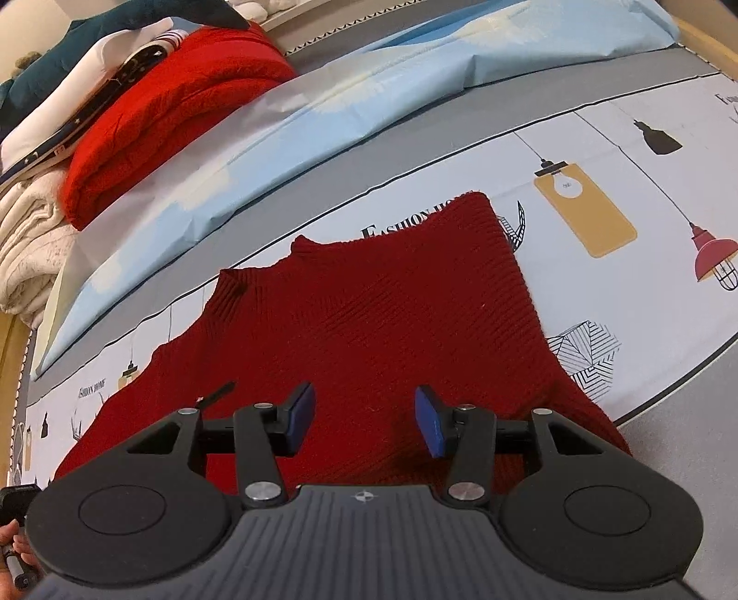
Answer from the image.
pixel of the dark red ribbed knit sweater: (383, 318)
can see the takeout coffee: No.
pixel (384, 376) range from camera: 8.7 in.
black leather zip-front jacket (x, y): Not found.
